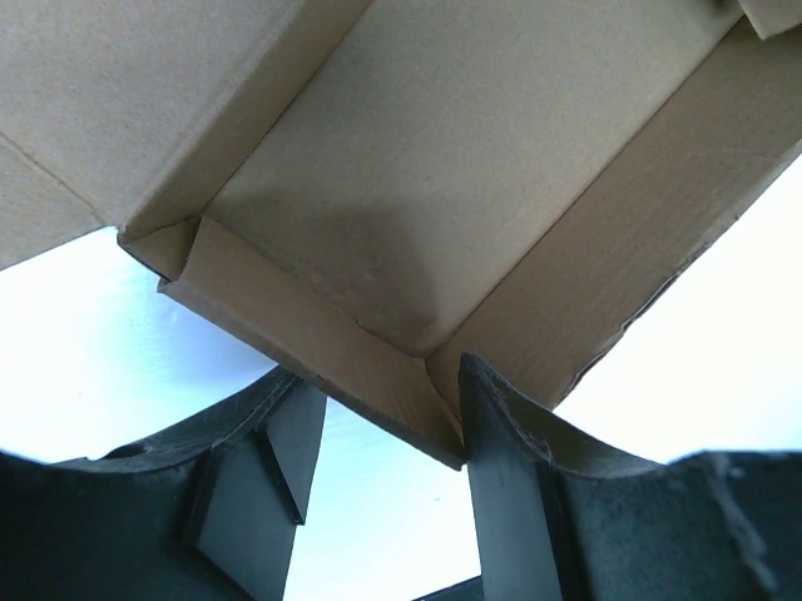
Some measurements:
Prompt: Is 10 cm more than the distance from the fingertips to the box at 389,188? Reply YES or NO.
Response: YES

